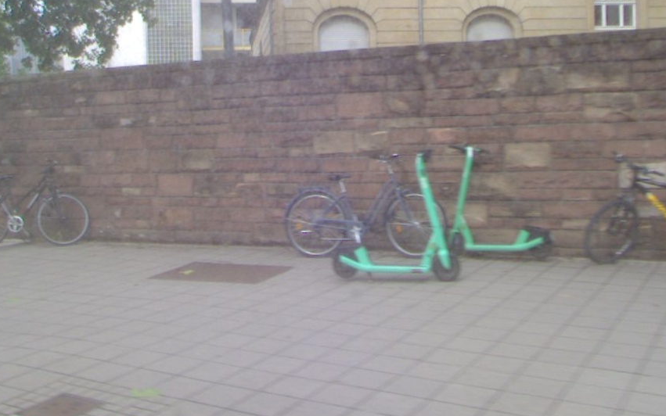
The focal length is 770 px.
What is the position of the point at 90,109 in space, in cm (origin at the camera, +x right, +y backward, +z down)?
(-330, -1019, -128)

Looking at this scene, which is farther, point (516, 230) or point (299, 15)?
point (299, 15)

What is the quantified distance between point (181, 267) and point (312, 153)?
6.69 ft

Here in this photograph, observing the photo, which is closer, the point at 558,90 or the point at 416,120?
the point at 558,90

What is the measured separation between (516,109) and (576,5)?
17.6m

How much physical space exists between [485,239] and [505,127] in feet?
3.89

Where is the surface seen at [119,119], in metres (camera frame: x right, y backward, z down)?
(-2.85, -10.05, -1.13)

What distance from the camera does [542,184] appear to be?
823 centimetres

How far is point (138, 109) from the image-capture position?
391 inches

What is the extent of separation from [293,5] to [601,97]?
16064 millimetres

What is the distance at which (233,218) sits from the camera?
955cm

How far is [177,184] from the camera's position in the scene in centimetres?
981

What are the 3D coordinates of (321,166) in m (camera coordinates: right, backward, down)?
(-0.14, -9.07, -0.48)

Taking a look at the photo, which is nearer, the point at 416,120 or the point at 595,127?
the point at 595,127

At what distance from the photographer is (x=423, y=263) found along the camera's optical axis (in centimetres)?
812

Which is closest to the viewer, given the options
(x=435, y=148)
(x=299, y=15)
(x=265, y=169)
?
(x=435, y=148)

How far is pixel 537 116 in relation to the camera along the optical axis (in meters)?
8.19

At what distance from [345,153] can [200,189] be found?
2.00 metres

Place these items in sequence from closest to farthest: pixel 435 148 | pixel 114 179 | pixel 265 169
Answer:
pixel 435 148 → pixel 265 169 → pixel 114 179

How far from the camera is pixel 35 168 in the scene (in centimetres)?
1058

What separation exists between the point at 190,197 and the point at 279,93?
1783mm

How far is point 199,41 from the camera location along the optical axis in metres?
46.7

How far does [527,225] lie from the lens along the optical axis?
8.32 metres
